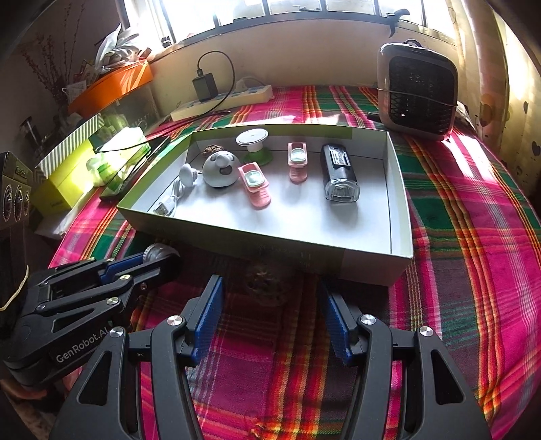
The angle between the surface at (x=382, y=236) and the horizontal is 3 deg.
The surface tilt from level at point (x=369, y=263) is 90 deg.
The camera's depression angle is 47 deg.
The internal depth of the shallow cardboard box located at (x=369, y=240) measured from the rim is 4 centimetres.
